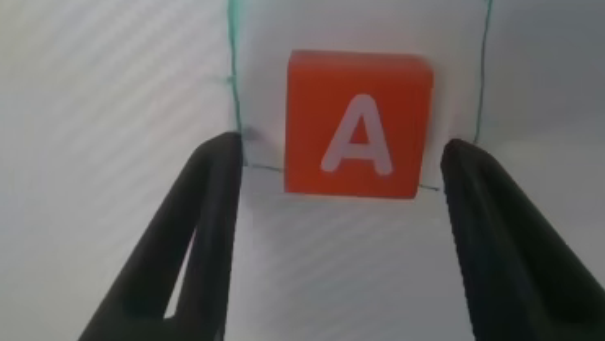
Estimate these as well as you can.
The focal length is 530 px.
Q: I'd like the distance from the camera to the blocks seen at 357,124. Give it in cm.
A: 11.2 cm
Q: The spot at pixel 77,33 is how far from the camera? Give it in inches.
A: 4.8 in
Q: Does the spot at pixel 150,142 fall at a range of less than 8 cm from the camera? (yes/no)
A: no
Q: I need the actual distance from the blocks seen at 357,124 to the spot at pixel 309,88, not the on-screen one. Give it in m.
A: 0.013 m
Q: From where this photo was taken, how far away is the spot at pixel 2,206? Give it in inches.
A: 5.6 in
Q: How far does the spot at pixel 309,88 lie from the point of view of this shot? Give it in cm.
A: 11.0 cm
